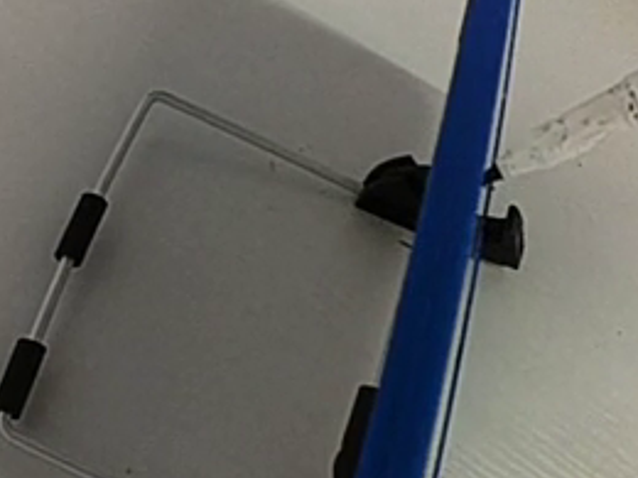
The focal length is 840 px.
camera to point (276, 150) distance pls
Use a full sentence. Looking through the camera, point (276, 150) is about 35.5 centimeters away.
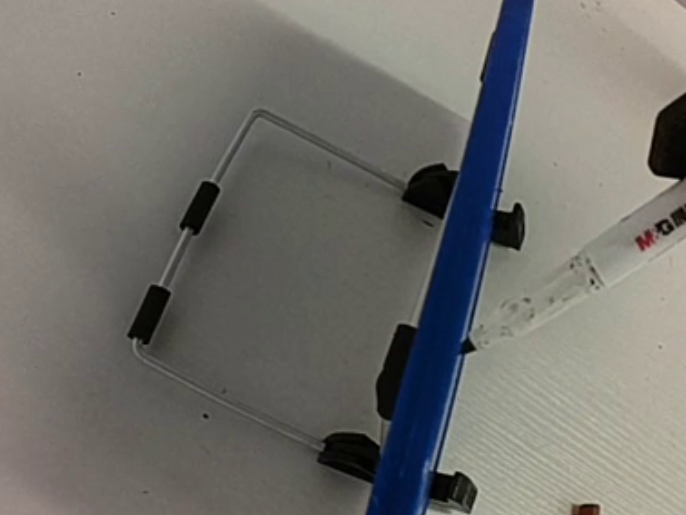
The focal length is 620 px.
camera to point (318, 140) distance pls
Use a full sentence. Looking through the camera, point (318, 140) is about 35.5 centimeters away.
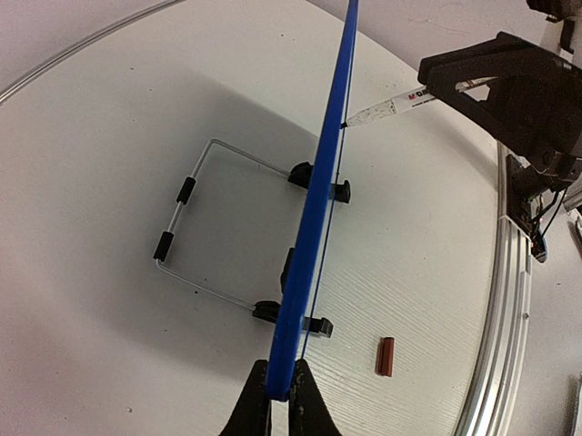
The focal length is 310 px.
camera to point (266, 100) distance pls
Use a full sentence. Looking through the camera, point (266, 100) is about 40.4 centimeters away.
